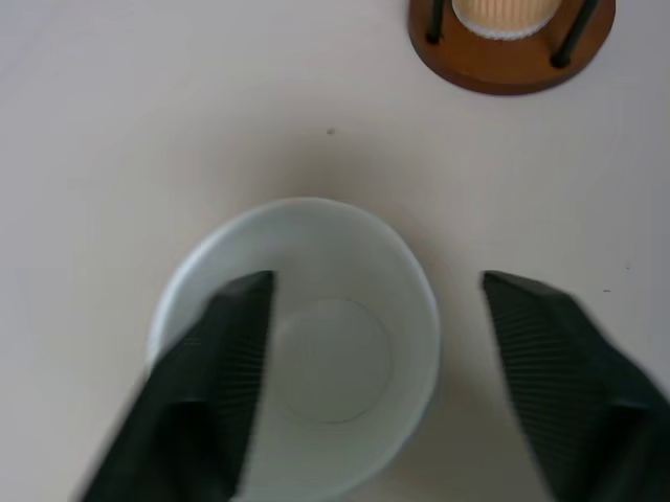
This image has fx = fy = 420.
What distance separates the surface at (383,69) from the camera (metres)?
roughly 0.23 metres
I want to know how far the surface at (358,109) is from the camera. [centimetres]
roughly 22 centimetres
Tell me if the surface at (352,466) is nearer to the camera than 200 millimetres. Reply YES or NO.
YES
